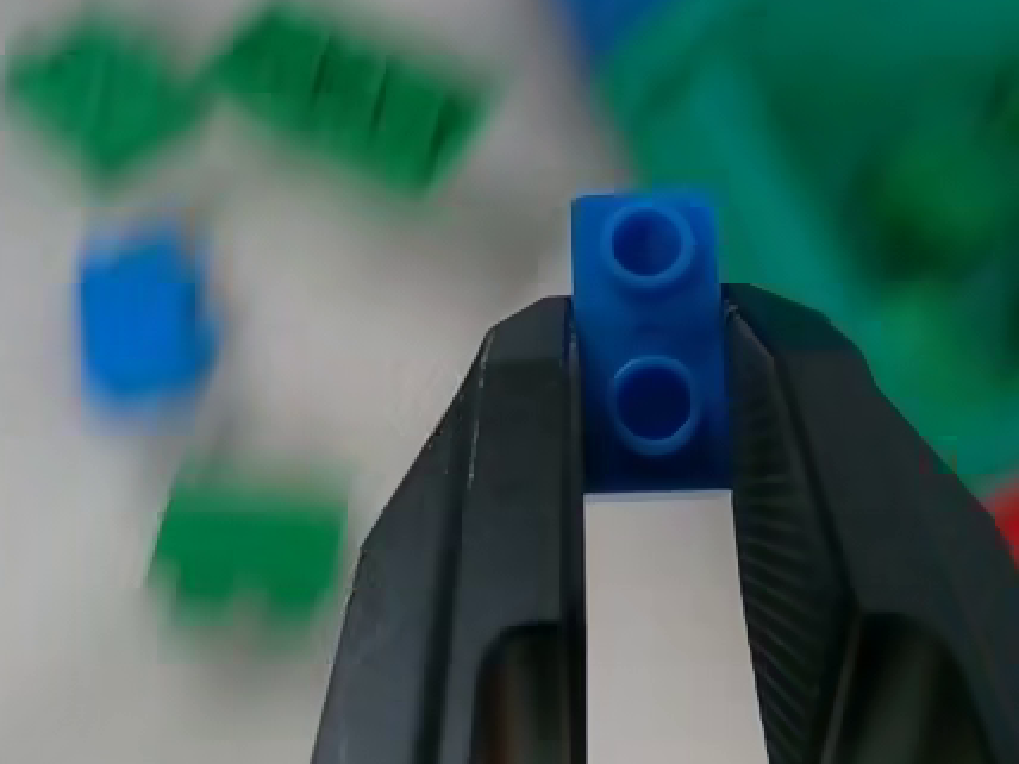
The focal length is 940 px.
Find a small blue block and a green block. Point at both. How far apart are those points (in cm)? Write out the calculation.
Small blue block: pixel (648, 322), depth ≈ 9.3 cm
Green block: pixel (353, 91), depth ≈ 22.3 cm
Difference in the image plane ≈ 7.7 cm
Depth difference = 22.3 - 9.3 = 13.0 cm
Total distance = √(difference in the image plane² + depth difference²) = √(7.7² + 13.0²) = 15.1 cm
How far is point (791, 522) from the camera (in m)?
0.067
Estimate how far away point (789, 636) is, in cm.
6.8
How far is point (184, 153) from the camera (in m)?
0.229
